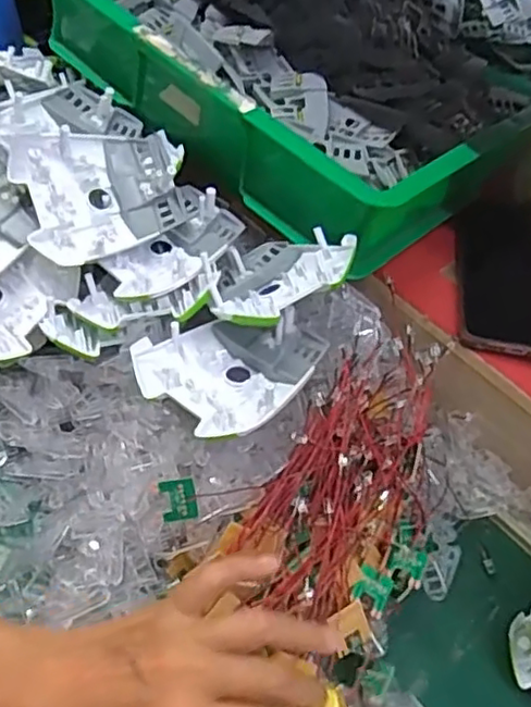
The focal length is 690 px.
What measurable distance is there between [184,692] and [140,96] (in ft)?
1.470

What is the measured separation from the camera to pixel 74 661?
0.307 meters

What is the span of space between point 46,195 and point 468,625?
40.4cm

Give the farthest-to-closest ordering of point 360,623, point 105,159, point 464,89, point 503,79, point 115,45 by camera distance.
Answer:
point 503,79, point 115,45, point 464,89, point 105,159, point 360,623

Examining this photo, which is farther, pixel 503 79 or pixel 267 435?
pixel 503 79

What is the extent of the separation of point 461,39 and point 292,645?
2.128 feet

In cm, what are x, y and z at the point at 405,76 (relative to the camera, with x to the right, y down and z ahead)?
(11.6, -23.0, 57.8)

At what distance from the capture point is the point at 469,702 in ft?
1.389

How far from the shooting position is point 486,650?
443 millimetres

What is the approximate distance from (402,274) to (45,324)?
0.258 metres

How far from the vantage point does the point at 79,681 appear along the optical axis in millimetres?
299

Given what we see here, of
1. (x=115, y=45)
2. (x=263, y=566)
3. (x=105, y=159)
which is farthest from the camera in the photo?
(x=115, y=45)

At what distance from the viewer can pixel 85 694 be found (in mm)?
295

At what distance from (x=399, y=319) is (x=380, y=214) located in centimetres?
7.7

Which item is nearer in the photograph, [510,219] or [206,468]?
[206,468]

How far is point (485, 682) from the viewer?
43.0cm

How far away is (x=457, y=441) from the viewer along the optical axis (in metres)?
0.512

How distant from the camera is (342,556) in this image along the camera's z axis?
40.5 centimetres

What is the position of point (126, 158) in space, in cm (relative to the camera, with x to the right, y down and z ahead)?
(-10.0, -14.1, 49.7)

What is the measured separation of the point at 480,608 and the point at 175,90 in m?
0.429

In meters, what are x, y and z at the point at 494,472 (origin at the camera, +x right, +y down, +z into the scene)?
(0.165, 0.086, 0.498)

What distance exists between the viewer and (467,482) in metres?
0.502

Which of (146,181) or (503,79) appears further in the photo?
(503,79)
